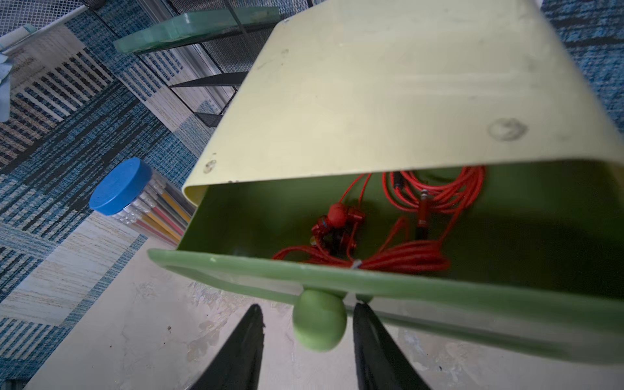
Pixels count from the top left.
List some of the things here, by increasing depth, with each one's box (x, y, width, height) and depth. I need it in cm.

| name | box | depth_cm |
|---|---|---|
| pencil jar with blue lid | [89, 157, 107, 89] | 23.7 |
| green plastic container | [113, 7, 167, 47] | 24.7 |

